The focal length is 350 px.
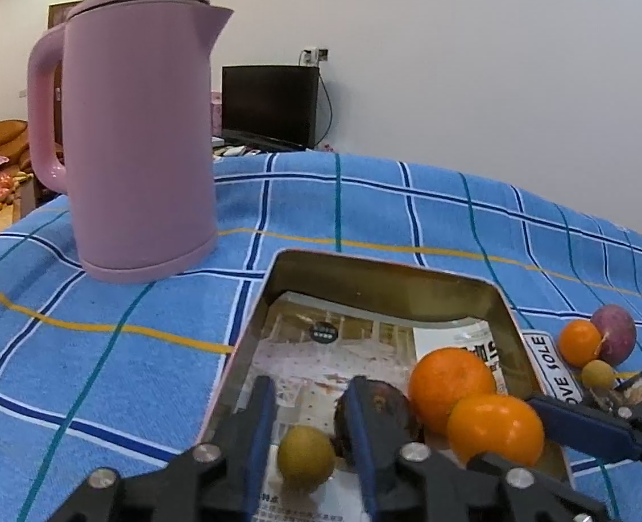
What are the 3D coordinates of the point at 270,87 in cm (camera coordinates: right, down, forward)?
(-26.9, -96.3, 174.4)

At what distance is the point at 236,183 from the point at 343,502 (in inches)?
12.95

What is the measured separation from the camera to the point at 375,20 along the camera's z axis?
1.376 meters

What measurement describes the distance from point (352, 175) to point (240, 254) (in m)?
0.158

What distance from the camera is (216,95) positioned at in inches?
83.29

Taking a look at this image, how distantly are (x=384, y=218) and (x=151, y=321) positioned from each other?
24.2 cm

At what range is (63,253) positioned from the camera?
0.261 metres

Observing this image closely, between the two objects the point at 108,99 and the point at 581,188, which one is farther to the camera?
the point at 581,188

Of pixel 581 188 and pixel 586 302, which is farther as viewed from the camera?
pixel 581 188

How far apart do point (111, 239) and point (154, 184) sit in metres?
0.056

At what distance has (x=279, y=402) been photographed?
0.170 m

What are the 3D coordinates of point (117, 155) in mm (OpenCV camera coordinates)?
(-142, -79, 209)

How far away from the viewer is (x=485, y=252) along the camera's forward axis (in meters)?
0.345

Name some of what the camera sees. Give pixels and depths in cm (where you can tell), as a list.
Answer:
- small yellow-green fruit (306, 457): 12.0 cm
- pink kettle (137, 138): 20.9 cm
- orange (453, 386): 14.8 cm
- paper-lined metal tray (388, 275): 22.6 cm
- dark brown fruit (386, 406)

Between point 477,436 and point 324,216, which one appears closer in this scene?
point 477,436

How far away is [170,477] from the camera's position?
0.062 m

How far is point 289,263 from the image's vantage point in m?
0.225

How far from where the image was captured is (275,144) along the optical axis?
1.854m
